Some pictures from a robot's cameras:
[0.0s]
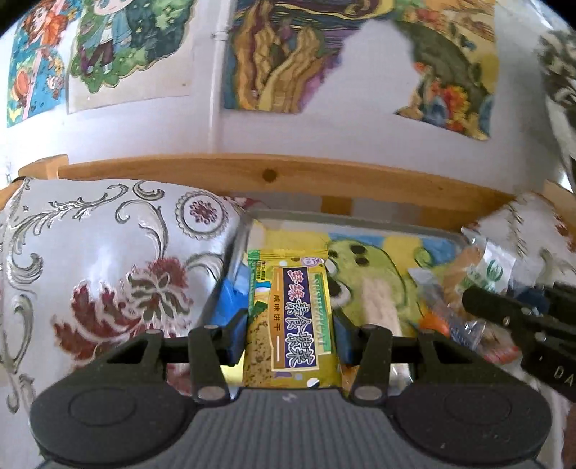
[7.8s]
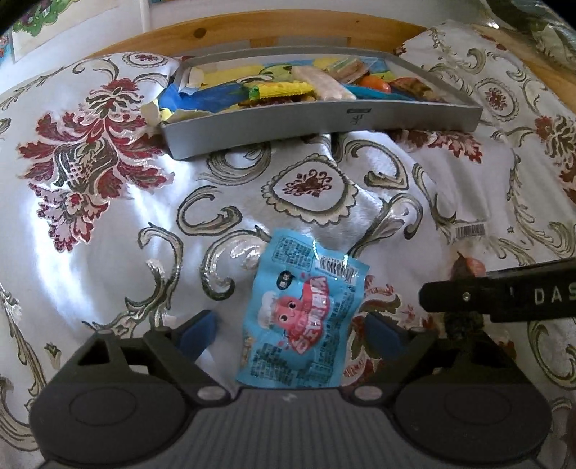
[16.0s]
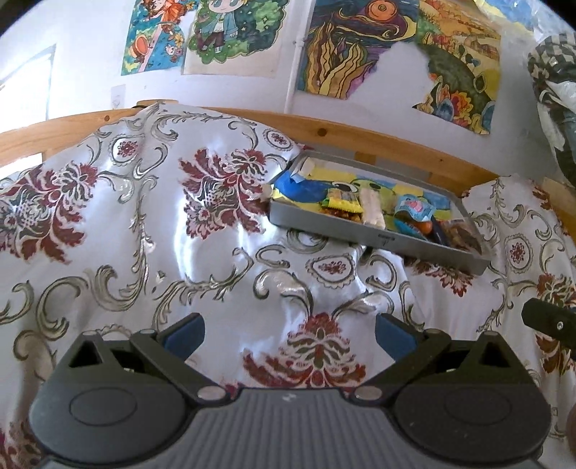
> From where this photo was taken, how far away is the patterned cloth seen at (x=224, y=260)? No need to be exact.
~30 cm.
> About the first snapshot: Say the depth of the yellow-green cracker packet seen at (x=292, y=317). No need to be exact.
~14 cm.
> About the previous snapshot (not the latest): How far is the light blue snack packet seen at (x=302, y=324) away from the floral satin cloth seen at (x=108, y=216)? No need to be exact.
~15 cm.
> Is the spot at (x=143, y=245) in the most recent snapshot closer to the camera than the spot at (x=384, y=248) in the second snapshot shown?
No.
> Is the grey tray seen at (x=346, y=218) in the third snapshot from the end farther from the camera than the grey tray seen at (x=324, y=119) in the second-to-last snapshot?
Yes.
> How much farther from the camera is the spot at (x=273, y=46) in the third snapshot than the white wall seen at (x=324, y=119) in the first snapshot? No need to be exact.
12 cm.
